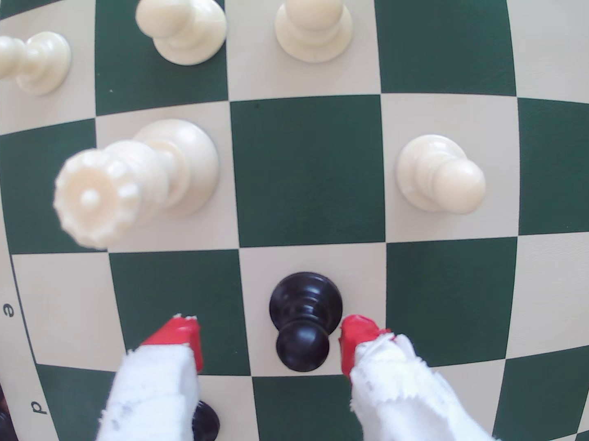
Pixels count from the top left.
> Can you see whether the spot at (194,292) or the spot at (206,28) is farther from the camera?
The spot at (194,292)
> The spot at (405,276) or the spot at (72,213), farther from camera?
The spot at (405,276)
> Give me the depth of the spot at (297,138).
About 12.2 centimetres
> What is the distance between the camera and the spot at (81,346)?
About 13.8 centimetres
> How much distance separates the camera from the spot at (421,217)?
About 12.5 centimetres
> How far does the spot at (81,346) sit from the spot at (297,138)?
About 9.0 centimetres
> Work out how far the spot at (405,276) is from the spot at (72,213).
About 8.5 centimetres
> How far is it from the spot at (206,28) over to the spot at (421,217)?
About 7.1 centimetres
